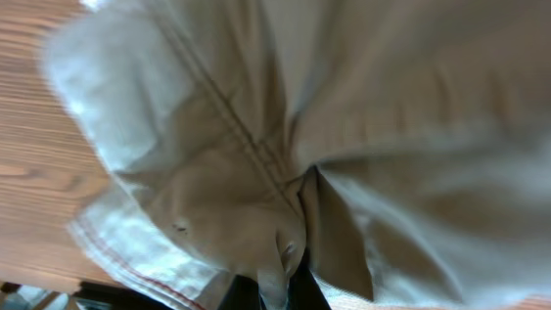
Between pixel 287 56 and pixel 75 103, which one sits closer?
pixel 287 56

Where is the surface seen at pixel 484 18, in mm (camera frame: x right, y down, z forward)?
(77, -50, 116)

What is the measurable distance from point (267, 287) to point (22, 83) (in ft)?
0.607

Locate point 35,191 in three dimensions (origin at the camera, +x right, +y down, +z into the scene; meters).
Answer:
(-0.194, 0.029, 0.254)

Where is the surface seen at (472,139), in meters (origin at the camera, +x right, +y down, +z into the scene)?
(0.086, -0.007, 0.138)

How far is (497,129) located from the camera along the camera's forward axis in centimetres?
13.6

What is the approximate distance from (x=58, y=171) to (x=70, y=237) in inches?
4.11

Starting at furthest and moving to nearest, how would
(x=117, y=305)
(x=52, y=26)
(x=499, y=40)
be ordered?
(x=117, y=305)
(x=52, y=26)
(x=499, y=40)

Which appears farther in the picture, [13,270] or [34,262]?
[13,270]

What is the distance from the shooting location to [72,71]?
162mm

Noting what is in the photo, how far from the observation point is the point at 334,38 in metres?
0.126

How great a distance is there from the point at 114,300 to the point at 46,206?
14.8cm

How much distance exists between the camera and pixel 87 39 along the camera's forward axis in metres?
0.149

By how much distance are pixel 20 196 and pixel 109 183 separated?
4.17 inches

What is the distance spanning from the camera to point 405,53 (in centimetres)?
12.6

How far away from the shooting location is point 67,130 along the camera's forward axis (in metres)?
0.197

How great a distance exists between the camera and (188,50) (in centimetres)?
13.8

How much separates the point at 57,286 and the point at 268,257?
1.488 feet

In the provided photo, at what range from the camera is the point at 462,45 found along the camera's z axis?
122mm

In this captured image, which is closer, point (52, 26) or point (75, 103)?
point (52, 26)

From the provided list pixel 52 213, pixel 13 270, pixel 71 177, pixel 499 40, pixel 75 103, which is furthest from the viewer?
pixel 13 270

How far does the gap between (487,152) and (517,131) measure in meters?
0.014

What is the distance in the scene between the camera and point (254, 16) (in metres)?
0.127
